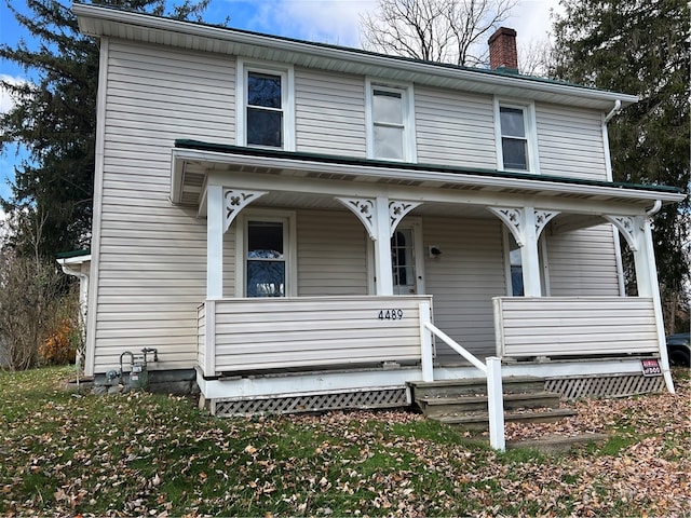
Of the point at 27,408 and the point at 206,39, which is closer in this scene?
the point at 27,408

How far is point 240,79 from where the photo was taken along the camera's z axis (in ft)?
28.4

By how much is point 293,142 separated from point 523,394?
572 cm

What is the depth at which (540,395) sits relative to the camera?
6.53m

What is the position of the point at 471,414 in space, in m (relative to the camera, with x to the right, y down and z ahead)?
(1.56, 1.94, 5.92)

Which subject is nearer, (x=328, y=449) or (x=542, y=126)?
(x=328, y=449)

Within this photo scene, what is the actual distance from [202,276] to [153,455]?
3.90 metres

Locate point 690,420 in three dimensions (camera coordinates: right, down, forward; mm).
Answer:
(4714, 2206, 6516)

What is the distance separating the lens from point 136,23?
775cm

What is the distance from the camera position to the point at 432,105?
32.6 feet

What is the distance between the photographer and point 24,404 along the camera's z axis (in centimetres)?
656

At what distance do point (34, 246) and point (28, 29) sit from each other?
29.3ft

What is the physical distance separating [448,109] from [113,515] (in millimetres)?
9114

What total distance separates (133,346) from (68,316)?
669 centimetres

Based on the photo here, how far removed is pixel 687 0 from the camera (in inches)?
620

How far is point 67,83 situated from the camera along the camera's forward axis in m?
18.9

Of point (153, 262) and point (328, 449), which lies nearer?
point (328, 449)

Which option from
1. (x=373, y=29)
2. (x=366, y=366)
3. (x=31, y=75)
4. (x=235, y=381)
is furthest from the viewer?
(x=373, y=29)

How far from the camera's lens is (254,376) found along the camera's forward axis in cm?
618

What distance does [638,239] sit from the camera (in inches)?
337

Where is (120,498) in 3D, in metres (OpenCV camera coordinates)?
(-1.80, 1.91, 3.80)

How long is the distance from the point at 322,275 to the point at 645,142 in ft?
45.8

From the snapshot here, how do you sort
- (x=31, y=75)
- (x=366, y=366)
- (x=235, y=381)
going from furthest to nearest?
1. (x=31, y=75)
2. (x=366, y=366)
3. (x=235, y=381)
